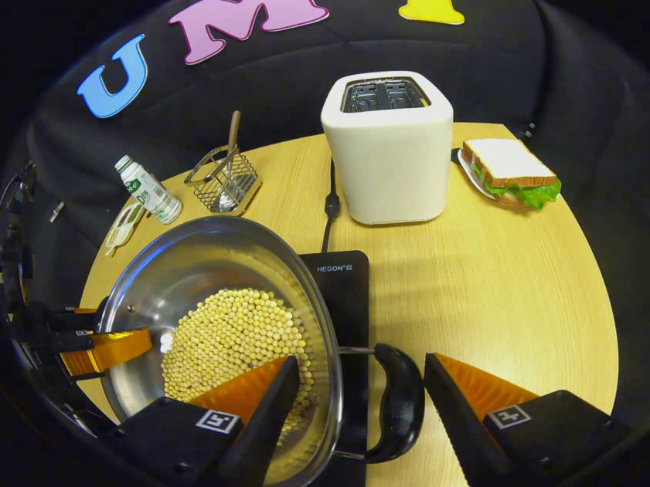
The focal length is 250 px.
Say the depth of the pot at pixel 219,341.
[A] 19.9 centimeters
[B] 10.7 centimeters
A
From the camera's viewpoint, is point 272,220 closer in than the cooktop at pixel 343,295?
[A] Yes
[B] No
B
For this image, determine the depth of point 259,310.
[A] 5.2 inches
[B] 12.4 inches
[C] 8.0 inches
C
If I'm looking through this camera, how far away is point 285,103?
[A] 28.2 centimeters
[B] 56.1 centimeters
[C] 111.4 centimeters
B
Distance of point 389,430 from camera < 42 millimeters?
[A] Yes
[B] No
B
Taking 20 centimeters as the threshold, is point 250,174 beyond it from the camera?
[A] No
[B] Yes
B
